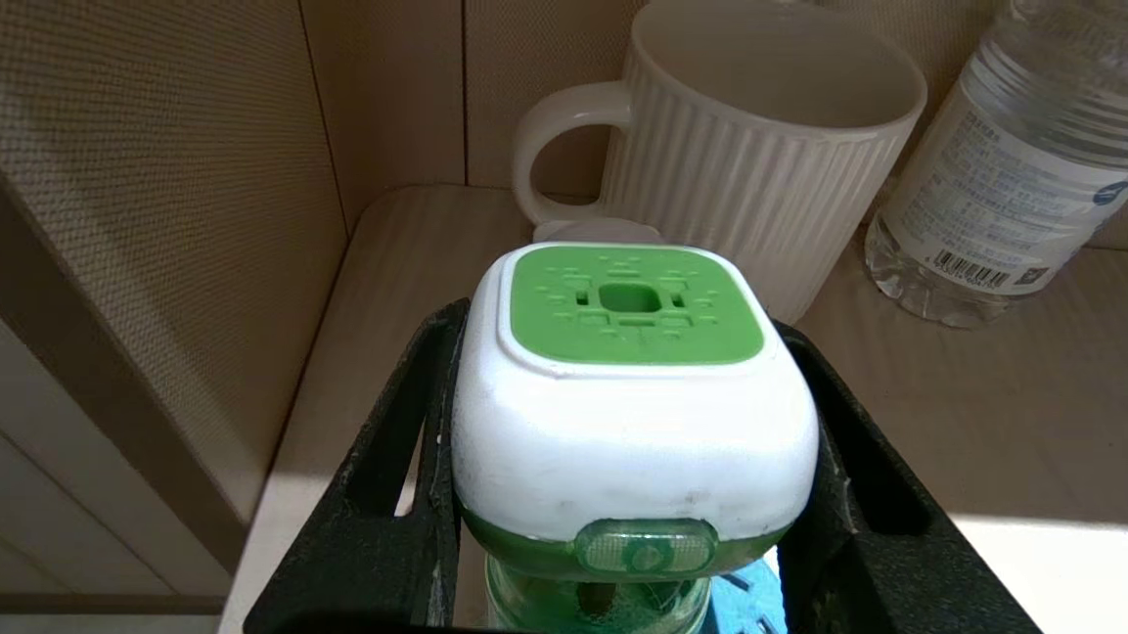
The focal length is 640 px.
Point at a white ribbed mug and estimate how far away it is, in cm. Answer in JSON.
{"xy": [765, 84], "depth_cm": 26.0}
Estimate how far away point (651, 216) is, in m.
0.218
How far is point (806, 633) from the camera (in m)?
0.083
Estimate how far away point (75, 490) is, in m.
0.481
